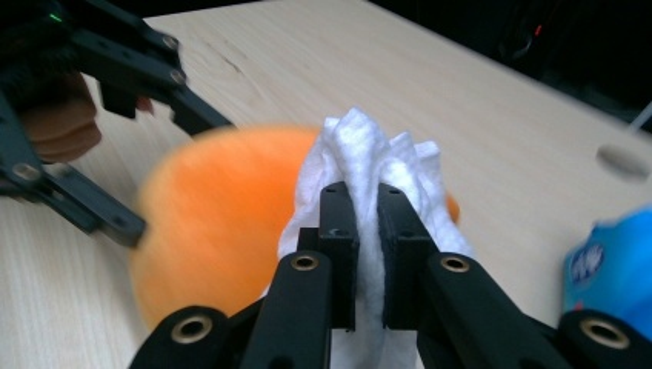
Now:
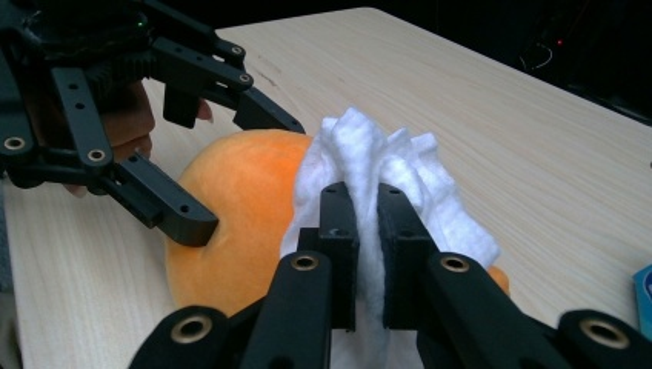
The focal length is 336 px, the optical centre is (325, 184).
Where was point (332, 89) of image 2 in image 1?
[298, 77]
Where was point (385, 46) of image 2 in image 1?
[355, 33]
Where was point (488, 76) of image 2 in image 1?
[454, 64]
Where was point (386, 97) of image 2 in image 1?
[351, 85]
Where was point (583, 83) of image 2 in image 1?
[559, 71]
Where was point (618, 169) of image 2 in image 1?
[567, 156]
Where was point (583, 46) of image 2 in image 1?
[559, 34]
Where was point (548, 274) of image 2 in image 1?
[488, 255]
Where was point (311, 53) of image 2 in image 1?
[280, 39]
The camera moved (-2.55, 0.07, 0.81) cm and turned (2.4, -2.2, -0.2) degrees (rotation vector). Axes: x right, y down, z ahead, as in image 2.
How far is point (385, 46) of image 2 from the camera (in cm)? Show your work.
Match in image 1: (355, 33)
Lens distortion: small
Without the rotation = (355, 33) rotated by (-2.4, 2.2, 0.2) degrees = (368, 49)
Shift in x = 368 - 385 = -17 px
Pixels from centre = 368 - 325 = 43 px
Depth = (focal length * move right - pixels from centre * move ahead) / shift = (336 * (-2.55) - 43 * 0.81) / (-17) = (-856.8 - 34.83) / (-17) = -891.63 / (-17) = 52.4 cm
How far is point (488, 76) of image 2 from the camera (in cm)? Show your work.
Match in image 1: (454, 64)
Lens distortion: small
Without the rotation = (454, 64) rotated by (-2.4, 2.2, 0.2) degrees = (467, 78)
Shift in x = 467 - 488 = -21 px
Pixels from centre = 467 - 325 = 142 px
Depth = (focal length * move right - pixels from centre * move ahead) / shift = (336 * (-2.55) - 142 * 0.81) / (-21) = (-856.8 - 115.02) / (-21) = -971.82 / (-21) = 46.3 cm
